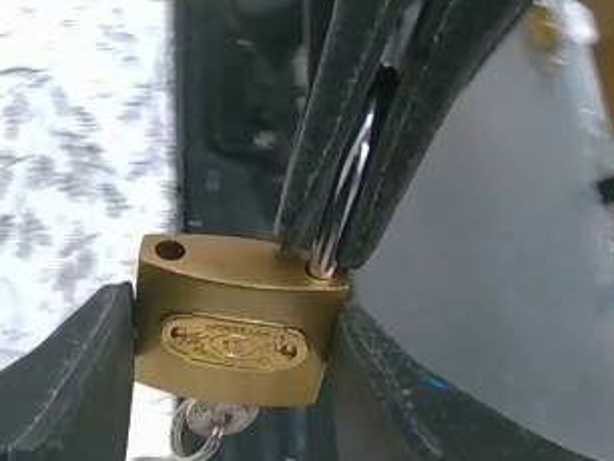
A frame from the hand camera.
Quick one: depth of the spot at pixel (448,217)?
58.5 cm
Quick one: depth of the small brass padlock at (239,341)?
14.0 cm
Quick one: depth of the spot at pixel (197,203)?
41.0 cm
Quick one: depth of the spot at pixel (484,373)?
54.9 cm
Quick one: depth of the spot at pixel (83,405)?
9.2 cm
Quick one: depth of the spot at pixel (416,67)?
11.7 cm
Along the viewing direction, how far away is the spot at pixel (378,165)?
12.4 cm
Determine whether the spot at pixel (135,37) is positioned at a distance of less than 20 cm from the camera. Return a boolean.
false
